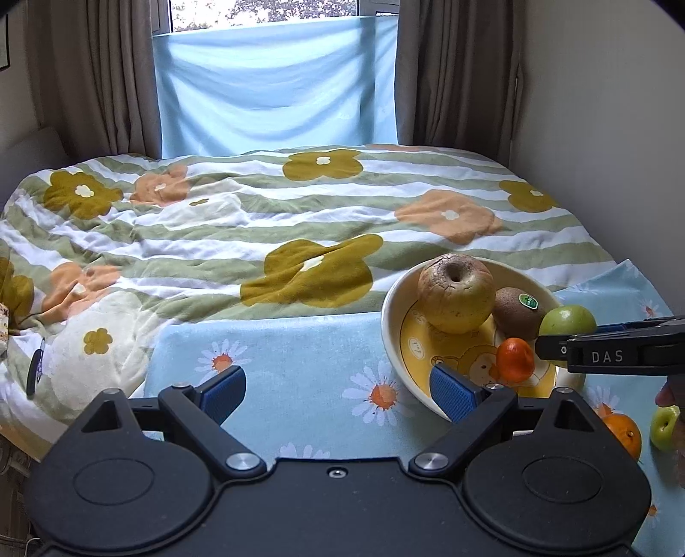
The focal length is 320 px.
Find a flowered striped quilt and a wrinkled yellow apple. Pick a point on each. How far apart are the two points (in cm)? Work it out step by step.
Flowered striped quilt: at (300, 223), depth ~ 78.7 cm
Wrinkled yellow apple: at (456, 296), depth ~ 24.9 cm
Difference in the image plane ~ 26.5 cm
Depth difference = 78.7 - 24.9 = 53.8 cm
Distance = sqrt(difference in the image plane**2 + depth difference**2) = sqrt(26.5**2 + 53.8**2) = 60.0 cm
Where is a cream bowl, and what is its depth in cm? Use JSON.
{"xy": [396, 313], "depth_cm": 28.8}
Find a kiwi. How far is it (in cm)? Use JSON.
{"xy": [516, 313], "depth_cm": 26.6}
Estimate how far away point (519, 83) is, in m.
0.997
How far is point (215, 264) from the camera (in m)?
0.682
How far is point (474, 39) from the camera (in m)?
0.943
